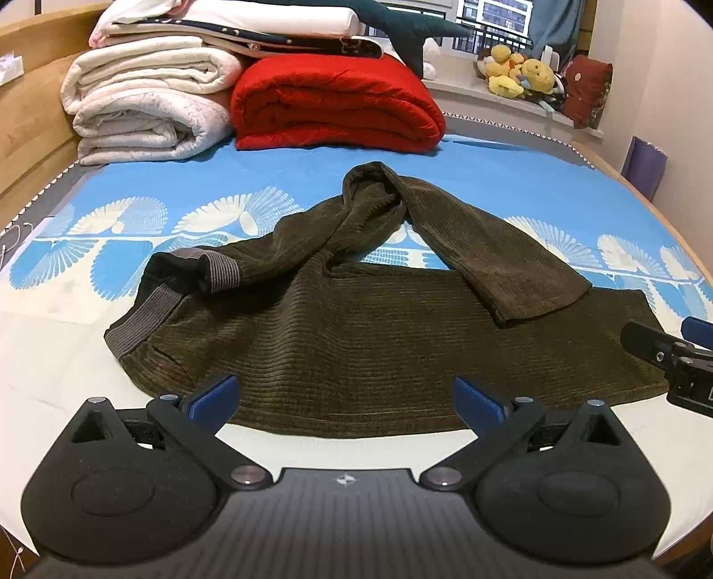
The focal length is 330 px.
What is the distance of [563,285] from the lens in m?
0.48

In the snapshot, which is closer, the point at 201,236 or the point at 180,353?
the point at 180,353

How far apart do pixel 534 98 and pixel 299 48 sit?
3.735 feet

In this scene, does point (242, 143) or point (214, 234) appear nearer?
point (214, 234)

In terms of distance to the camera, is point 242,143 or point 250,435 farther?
point 242,143

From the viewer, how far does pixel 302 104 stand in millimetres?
724

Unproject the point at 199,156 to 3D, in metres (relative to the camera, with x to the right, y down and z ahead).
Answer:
(-0.415, -0.394, 0.797)

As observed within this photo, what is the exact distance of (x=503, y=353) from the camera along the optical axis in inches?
15.69

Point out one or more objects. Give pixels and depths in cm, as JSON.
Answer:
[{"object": "grey waistband", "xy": [147, 312], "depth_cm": 37.7}, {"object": "bed", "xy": [513, 178], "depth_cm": 80.9}, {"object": "red blanket", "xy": [339, 107], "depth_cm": 73.4}]

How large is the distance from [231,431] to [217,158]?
73.4 centimetres

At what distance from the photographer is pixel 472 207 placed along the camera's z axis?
24.68 inches

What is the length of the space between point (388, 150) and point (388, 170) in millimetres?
272

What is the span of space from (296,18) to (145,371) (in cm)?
89.4

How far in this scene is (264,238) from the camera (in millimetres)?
498

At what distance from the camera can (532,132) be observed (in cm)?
119.3

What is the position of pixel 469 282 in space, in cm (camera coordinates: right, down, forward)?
(18.4, -2.3, 47.9)

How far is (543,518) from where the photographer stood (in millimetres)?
42

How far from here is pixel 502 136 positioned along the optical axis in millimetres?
1079
